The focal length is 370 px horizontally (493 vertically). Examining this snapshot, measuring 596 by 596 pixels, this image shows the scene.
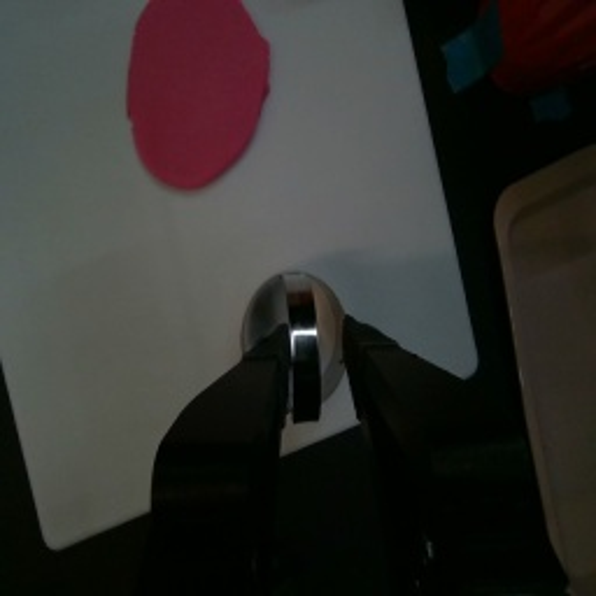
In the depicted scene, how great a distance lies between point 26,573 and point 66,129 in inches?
8.32

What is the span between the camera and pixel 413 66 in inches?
8.78

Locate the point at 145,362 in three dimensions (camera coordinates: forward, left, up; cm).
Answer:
(22.3, 9.2, -2.9)

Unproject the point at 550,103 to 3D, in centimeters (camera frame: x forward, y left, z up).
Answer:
(22.0, -15.6, 8.9)

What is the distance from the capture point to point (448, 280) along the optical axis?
0.733 feet

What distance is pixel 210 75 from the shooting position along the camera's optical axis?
8.53 inches

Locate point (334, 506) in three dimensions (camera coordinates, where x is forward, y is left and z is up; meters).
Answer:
(0.232, -0.024, -0.099)

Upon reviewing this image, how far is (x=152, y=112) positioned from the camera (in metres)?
0.22

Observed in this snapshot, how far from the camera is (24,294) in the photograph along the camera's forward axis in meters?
0.22

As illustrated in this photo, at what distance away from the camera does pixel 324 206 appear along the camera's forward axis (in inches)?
8.67

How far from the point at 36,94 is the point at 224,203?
124mm

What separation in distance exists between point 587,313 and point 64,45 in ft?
1.12

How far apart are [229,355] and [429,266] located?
0.13 metres

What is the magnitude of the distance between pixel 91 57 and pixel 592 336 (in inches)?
13.09

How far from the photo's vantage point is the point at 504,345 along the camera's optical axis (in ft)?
0.73

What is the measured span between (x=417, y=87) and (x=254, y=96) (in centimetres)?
10.0

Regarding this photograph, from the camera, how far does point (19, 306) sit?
0.724 ft

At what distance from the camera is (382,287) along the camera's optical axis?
0.22 meters
